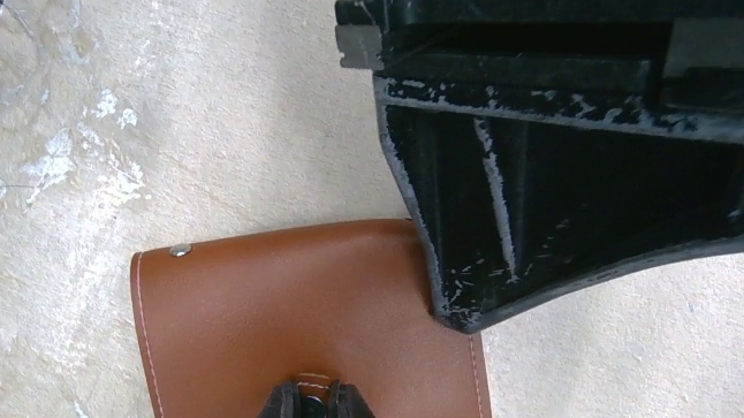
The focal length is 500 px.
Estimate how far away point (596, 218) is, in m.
0.099
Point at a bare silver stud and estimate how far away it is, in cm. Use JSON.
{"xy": [181, 249], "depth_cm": 15.2}
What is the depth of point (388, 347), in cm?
15.4
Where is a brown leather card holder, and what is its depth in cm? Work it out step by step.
Pixel: (293, 304)
Endpoints: (144, 367), (450, 329)
Apparent size = √((450 - 144)² + (367 - 329)²) = 308 px
Physical size ≈ 9.3 cm
Depth = focal length · physical size / apparent size = 500 · 9.3 / 308 = 15.1 cm
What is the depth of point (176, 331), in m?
0.148
